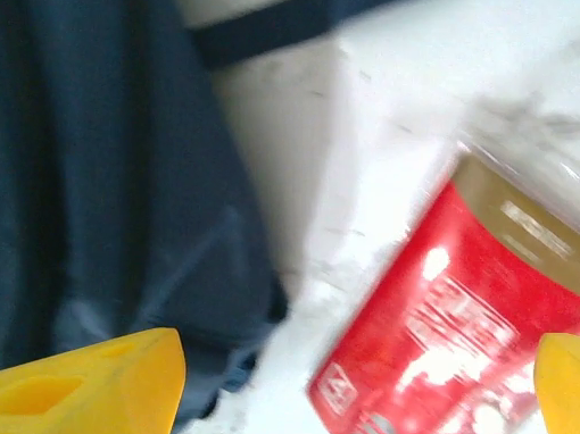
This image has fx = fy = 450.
Prompt: Sideways direction to move the gripper toward the red pack?
A) right
B) left
Response: A

Prompt: Would 7 in of travel straight ahead put the fingertips short of the red pack?
A) No
B) Yes
Response: A

